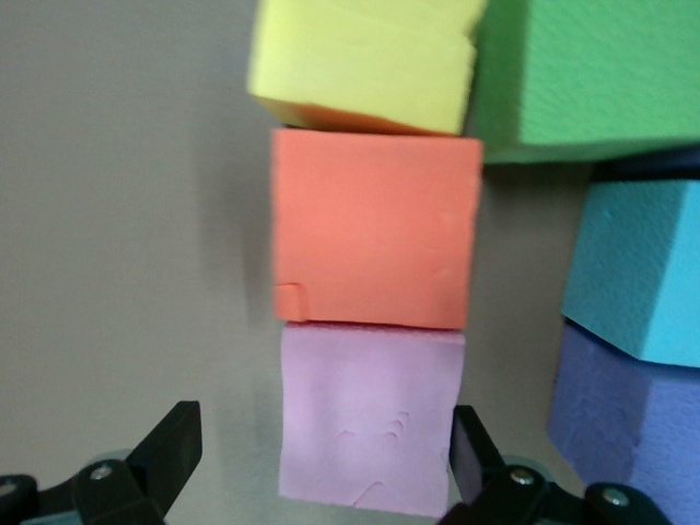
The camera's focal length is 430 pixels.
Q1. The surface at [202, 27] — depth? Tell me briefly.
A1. About 6.8 in.

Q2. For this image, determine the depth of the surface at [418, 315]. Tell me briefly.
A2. Maybe 5.3 in.

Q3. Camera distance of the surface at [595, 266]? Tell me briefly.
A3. About 6.8 in from the camera.

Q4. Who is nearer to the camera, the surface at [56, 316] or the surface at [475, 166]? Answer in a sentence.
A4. The surface at [475, 166] is in front.

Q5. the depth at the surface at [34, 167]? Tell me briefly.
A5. Close to 7.3 in.

